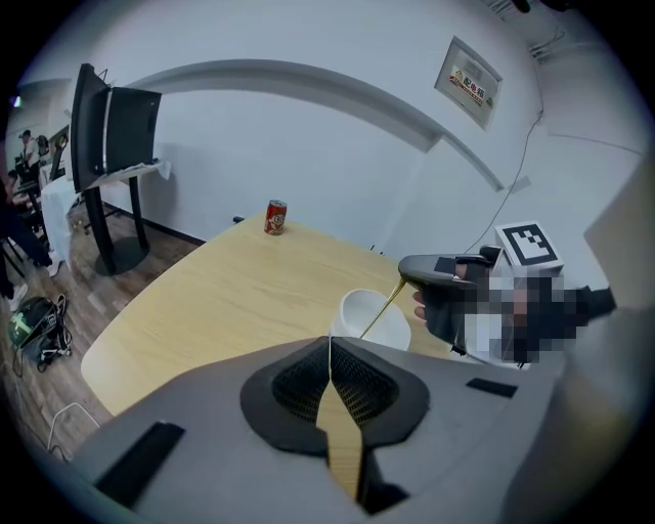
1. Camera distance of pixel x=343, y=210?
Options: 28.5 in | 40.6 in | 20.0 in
40.6 in
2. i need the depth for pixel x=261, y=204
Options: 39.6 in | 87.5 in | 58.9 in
39.6 in
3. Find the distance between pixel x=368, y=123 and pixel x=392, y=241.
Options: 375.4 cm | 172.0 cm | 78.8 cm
78.8 cm
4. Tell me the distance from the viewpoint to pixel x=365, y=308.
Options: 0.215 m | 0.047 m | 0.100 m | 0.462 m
0.215 m
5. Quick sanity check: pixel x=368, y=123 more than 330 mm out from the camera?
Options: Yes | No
Yes
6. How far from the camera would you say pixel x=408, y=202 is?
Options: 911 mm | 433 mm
911 mm
